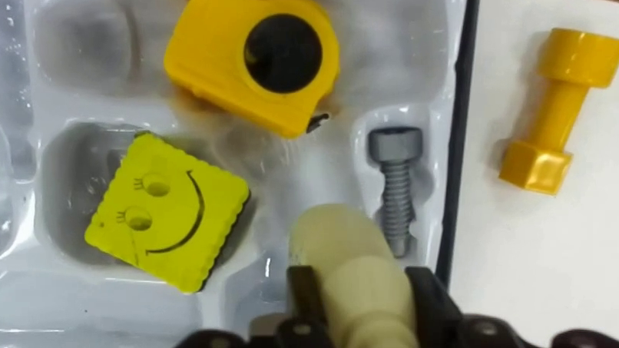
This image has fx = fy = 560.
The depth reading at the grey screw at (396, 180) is 22.1 cm.
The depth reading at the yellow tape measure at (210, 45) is 21.3 cm.
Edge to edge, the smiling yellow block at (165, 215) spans 5.0 cm.
